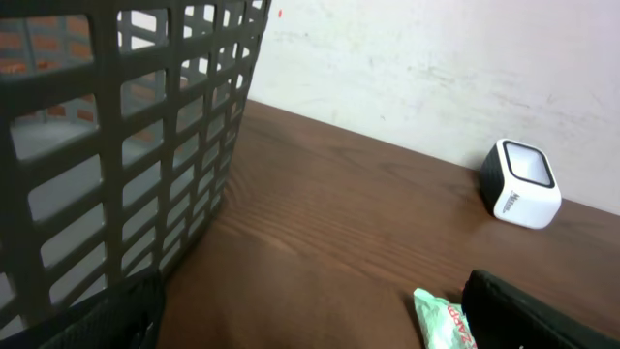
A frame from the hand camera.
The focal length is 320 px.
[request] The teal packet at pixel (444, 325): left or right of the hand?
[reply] right
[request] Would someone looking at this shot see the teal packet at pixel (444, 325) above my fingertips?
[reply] no
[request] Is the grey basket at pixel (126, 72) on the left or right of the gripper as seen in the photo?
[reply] left
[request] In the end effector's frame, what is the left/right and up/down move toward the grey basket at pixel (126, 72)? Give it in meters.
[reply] left: 0.063m, up: 0.057m
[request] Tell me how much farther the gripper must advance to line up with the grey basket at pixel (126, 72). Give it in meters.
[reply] approximately 0.041m
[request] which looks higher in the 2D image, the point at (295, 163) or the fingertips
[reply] the point at (295, 163)
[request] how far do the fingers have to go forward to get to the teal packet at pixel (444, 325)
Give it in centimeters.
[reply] approximately 10.9cm
